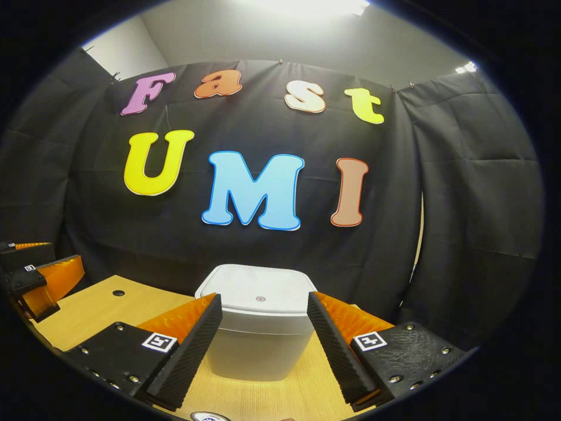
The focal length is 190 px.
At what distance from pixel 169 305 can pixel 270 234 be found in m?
0.468

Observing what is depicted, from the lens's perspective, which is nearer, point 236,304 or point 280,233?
point 236,304

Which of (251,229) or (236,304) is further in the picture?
(251,229)

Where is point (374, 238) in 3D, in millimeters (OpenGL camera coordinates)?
(388, -128, -687)

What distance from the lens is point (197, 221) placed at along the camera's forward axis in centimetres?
58.9

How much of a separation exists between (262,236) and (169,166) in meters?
0.440

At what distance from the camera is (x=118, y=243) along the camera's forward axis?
0.542 m

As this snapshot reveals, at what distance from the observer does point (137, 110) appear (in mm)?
534

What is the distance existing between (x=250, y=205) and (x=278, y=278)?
1.033 ft

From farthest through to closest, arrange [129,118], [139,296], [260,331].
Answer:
[129,118]
[139,296]
[260,331]

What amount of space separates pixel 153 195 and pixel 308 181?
1.834 ft

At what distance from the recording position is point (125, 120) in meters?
0.524

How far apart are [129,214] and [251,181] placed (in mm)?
511

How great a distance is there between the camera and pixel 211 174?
1.945 ft

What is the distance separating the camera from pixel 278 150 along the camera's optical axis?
2.035 ft

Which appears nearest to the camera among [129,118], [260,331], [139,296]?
[260,331]

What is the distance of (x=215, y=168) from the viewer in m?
0.584

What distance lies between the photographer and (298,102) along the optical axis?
2.111ft

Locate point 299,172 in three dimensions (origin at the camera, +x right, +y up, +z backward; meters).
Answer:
(0.066, 0.147, -0.624)

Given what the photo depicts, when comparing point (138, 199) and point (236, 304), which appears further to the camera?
point (138, 199)

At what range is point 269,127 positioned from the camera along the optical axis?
621 millimetres

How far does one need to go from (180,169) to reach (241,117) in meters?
0.316

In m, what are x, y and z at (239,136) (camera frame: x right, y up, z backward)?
(-0.143, 0.302, -0.606)
